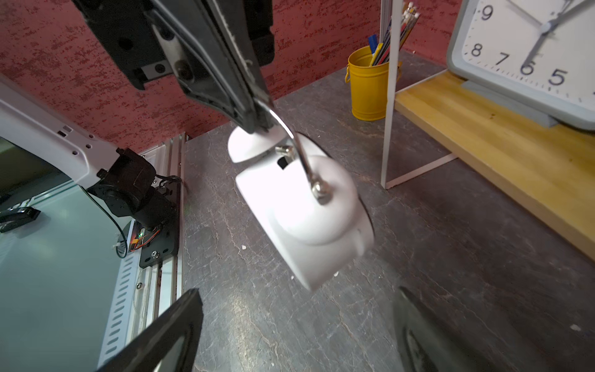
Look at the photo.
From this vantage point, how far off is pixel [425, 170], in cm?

36.1cm

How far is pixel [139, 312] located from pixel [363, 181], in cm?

42.8cm

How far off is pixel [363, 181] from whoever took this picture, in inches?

15.0in

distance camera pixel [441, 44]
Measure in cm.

55.1cm

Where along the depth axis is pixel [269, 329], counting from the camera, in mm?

278mm

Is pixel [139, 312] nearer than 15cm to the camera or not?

No

